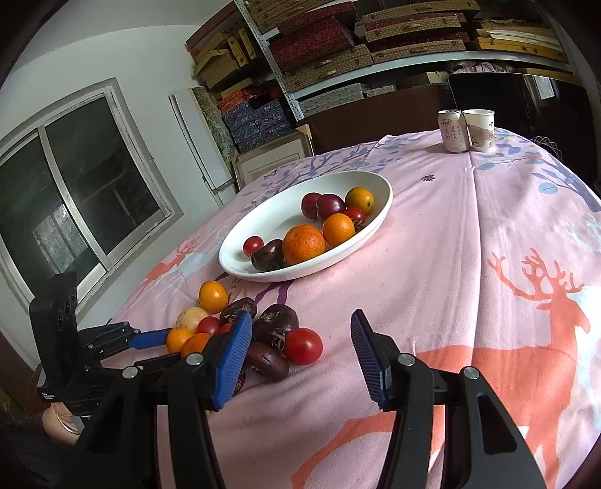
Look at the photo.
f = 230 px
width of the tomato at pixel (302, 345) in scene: 28 millimetres
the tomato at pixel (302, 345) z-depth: 154 millimetres
